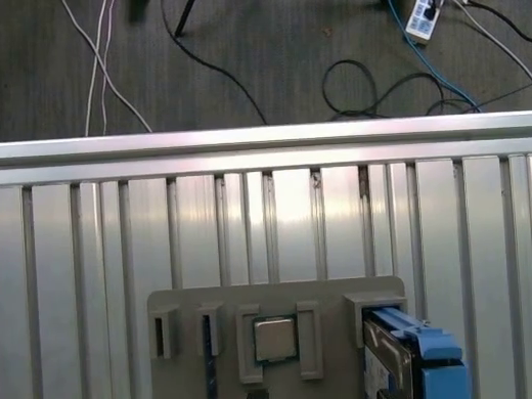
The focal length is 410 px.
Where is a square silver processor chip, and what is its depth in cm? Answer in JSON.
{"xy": [274, 333], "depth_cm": 31.7}
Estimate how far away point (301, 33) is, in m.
1.20
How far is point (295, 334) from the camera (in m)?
0.32
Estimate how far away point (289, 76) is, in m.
1.19
